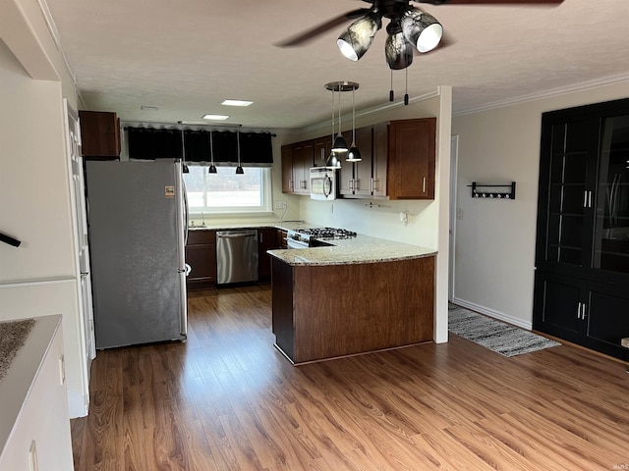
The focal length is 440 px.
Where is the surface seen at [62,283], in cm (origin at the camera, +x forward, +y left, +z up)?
(268, 153, -29)

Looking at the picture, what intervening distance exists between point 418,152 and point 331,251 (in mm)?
1190

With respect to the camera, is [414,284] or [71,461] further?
[414,284]

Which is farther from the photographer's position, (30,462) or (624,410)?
(624,410)

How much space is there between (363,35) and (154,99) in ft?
11.1

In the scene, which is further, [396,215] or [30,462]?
[396,215]

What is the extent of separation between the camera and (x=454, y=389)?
10.5 ft

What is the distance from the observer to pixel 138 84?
147 inches

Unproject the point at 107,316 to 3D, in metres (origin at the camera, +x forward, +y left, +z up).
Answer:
(3.93, 1.84, -0.72)

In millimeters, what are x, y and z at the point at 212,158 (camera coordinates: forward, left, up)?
(6531, 1500, 1138)

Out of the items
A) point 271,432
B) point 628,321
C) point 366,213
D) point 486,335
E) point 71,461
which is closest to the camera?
point 71,461

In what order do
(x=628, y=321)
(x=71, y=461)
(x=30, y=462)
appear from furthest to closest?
(x=628, y=321) > (x=71, y=461) > (x=30, y=462)

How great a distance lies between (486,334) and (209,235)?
147 inches

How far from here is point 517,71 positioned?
3.30 meters

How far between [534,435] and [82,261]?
128 inches

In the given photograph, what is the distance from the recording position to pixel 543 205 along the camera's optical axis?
4258 millimetres

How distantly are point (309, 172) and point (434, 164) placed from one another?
89.2 inches

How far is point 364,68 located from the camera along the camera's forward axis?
10.5 feet

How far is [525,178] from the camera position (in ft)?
14.5

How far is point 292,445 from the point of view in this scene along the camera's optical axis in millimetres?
2520

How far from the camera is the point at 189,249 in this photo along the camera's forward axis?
6078 mm

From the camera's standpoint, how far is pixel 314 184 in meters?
5.59

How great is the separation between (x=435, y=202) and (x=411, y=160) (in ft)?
1.45
